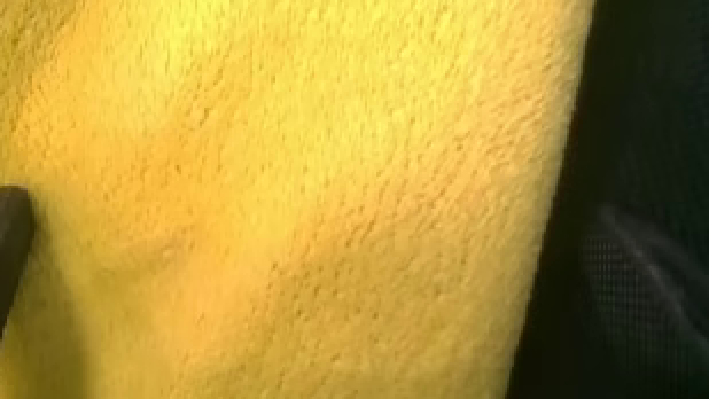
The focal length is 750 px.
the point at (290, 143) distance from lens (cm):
11
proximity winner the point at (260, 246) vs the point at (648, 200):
point at (260, 246)
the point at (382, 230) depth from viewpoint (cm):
11
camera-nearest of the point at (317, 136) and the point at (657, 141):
point at (317, 136)
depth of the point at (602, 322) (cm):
12
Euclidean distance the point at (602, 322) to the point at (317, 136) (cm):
5
